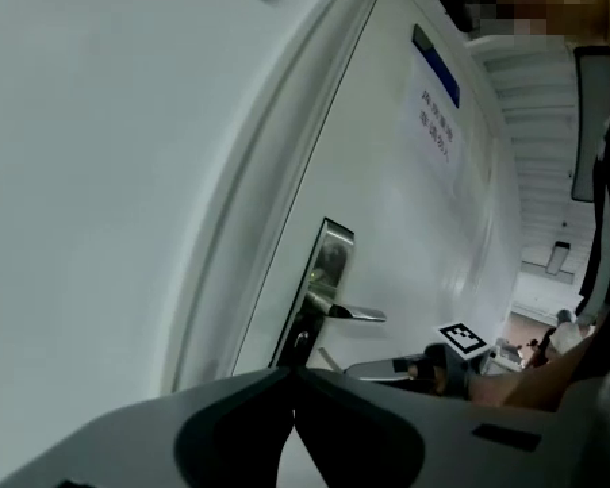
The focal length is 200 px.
What's the camera's distance to the lock plate? (Unit: cm) A rough figure will do. Format: JSON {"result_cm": 32}
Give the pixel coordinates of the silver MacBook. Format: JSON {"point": null}
